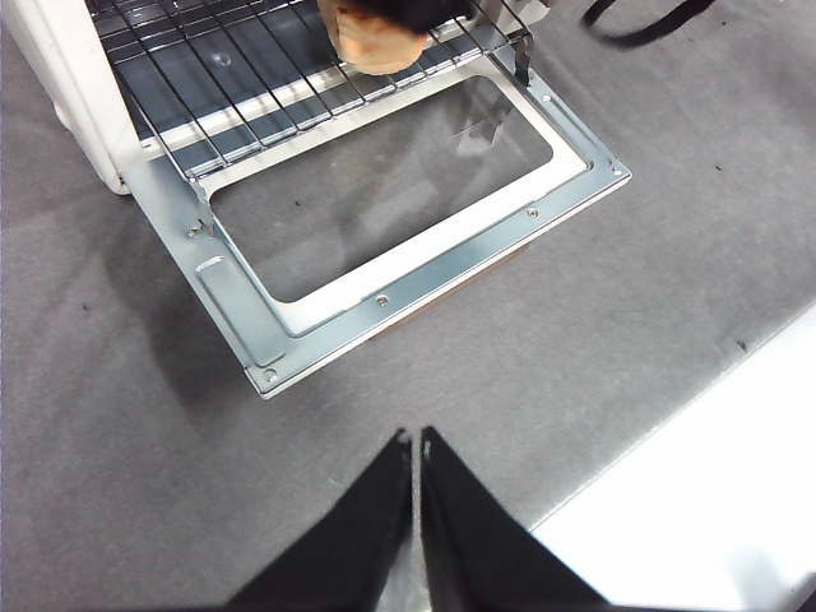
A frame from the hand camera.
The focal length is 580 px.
Tell me if the tool tip is pointed at the bread with no more than 5 centimetres of miss. Yes or no? no
You're looking through the wrist camera. How would you move to aim straight at the oven? Round it. Write numbers in words. left: fifteen centimetres, up: five centimetres
How far must the jaws travel forward to reach the level of the bread? Round it. Write numbers in words. twenty-six centimetres
From this vantage point, how far off is the oven? Round it. Write numbers in words. thirty-three centimetres
